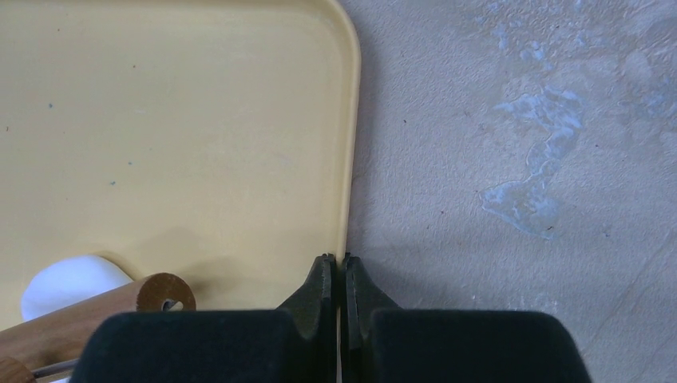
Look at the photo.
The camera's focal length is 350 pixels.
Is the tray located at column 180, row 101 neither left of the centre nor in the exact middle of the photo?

no

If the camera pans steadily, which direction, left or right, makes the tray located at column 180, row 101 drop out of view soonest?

right

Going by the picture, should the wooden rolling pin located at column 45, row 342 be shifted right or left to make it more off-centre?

left

